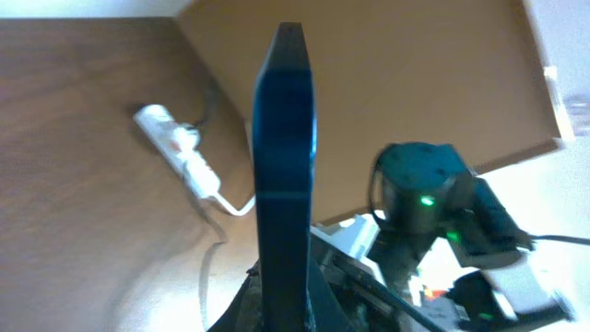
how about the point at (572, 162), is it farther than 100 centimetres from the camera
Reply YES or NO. YES
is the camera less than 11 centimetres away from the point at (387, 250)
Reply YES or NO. NO
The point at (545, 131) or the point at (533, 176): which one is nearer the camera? The point at (545, 131)
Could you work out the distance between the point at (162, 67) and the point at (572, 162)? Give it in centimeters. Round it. 238 centimetres
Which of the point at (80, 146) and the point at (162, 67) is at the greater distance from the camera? The point at (162, 67)
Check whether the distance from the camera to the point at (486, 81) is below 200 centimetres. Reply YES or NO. YES
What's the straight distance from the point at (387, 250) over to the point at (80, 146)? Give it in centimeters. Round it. 44 centimetres
